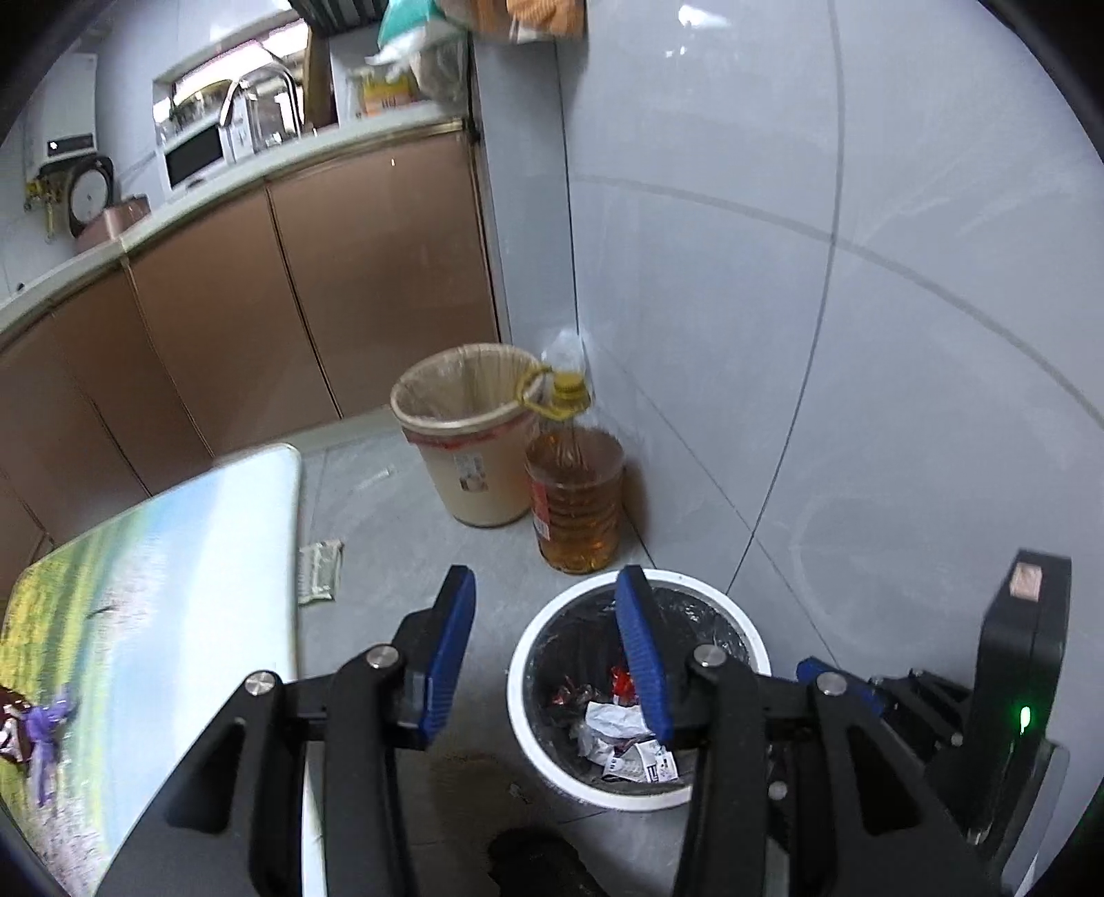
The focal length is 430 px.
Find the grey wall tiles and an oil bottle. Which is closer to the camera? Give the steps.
Grey wall tiles: pixel (863, 346), depth ≈ 21.5 cm
Oil bottle: pixel (577, 497), depth ≈ 61.8 cm
Compare the depths: 21.5 < 61.8
Answer: grey wall tiles
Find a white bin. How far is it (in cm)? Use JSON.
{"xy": [553, 622], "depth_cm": 40.3}
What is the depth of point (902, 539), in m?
0.210
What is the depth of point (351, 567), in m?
0.784
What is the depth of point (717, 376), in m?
0.409
